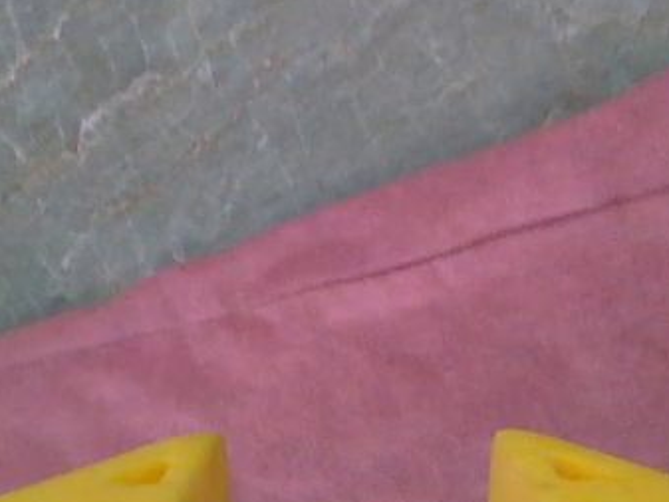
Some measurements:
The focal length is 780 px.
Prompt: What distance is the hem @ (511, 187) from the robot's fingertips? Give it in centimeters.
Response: 10.5cm in a straight line.

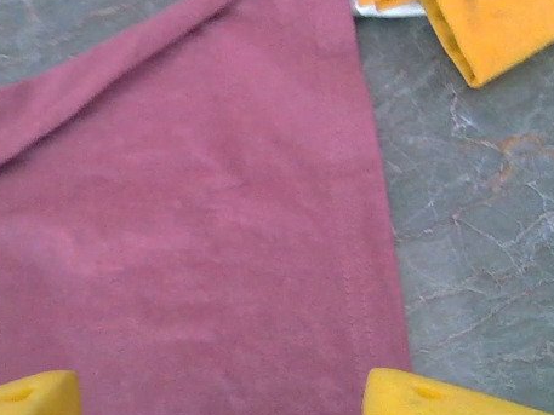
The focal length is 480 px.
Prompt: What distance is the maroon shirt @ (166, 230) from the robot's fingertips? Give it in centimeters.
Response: 12.7cm in a straight line.

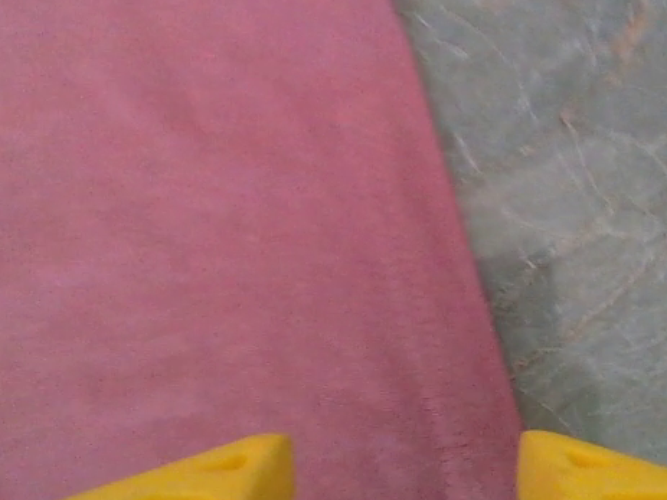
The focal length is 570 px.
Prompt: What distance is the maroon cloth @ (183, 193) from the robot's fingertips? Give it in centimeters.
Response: 9.6cm in a straight line.

